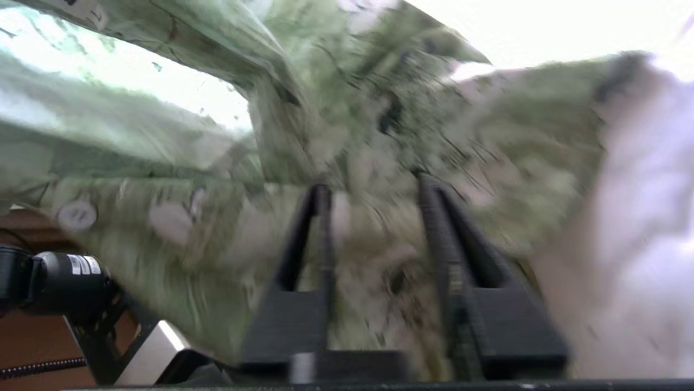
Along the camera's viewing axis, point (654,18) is 9.2 inches out.
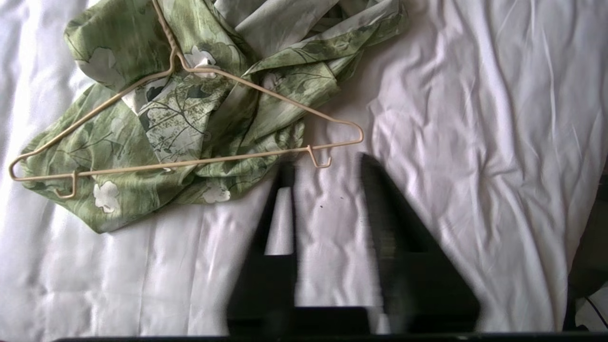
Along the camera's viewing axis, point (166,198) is 14.3 inches out.
